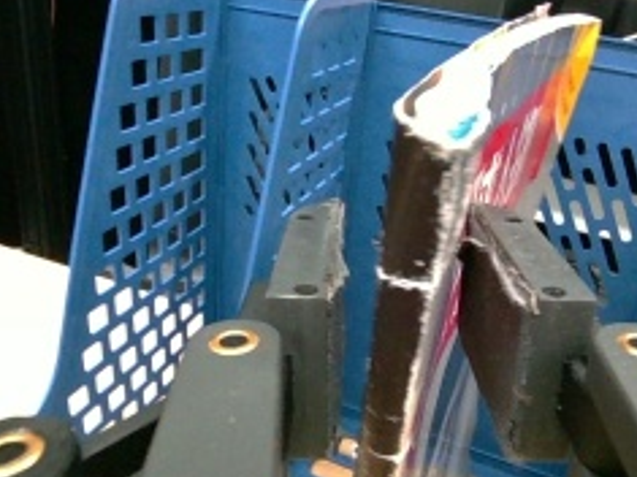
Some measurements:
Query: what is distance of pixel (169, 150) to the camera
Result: about 12.2 in
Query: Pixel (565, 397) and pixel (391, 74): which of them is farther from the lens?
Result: pixel (391, 74)
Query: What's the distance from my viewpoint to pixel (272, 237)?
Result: about 9.7 in
